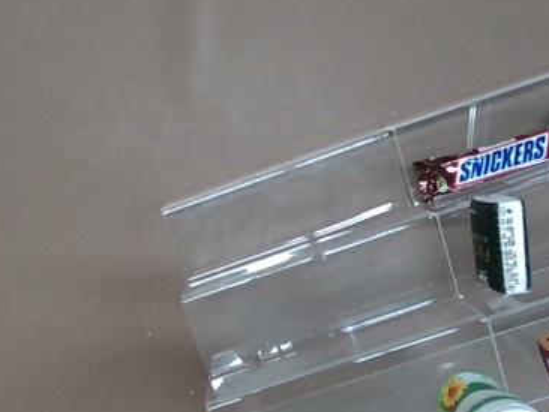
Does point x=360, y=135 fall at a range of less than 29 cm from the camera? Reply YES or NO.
NO

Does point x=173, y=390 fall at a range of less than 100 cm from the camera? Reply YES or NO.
YES

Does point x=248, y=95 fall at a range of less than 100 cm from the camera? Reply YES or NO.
YES

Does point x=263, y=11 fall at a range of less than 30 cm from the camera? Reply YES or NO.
NO

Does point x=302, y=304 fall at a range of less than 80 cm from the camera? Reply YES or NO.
YES

